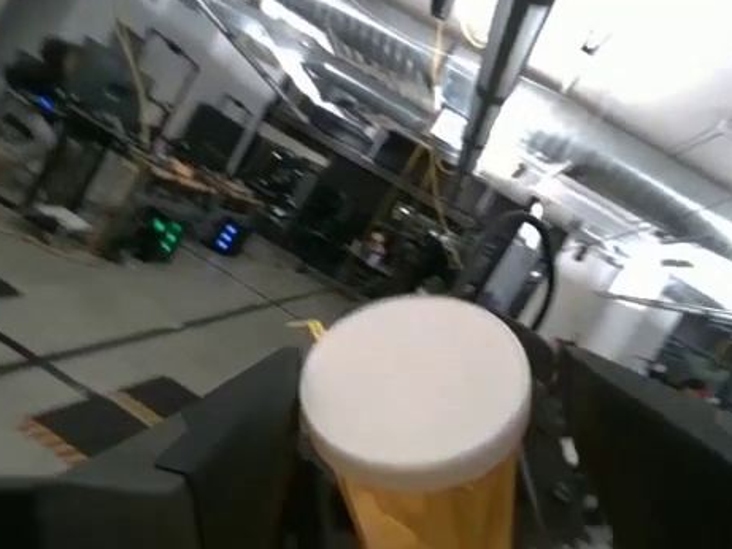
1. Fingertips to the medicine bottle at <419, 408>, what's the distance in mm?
21 millimetres
